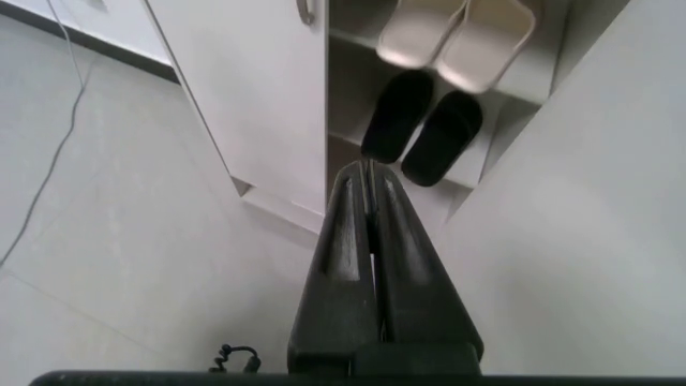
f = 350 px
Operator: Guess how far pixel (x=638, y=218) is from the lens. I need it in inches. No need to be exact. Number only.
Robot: 11
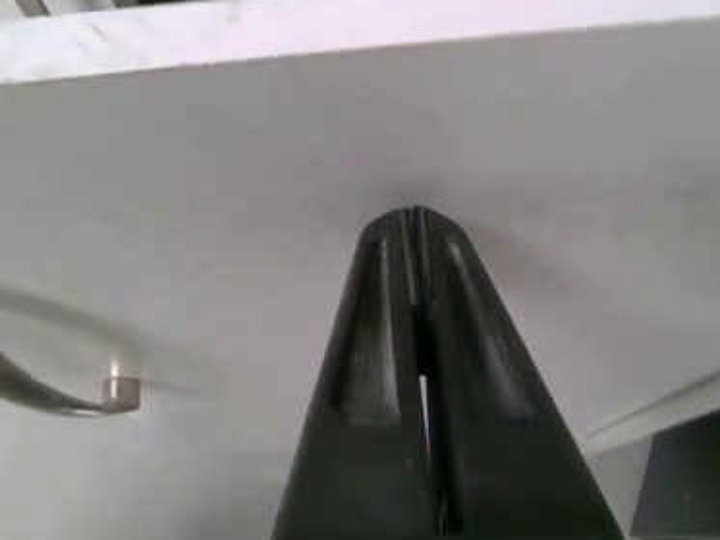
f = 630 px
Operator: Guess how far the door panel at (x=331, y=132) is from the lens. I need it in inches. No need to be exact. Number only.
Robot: 4
